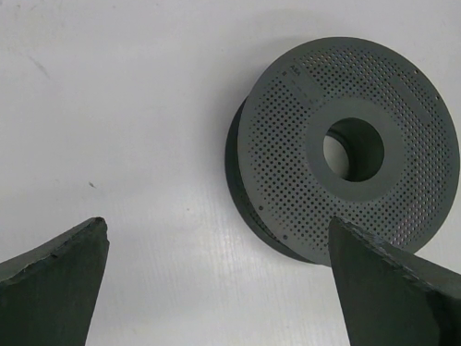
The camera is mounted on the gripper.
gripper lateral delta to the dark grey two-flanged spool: right by 101 mm
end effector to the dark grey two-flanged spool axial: 204 mm
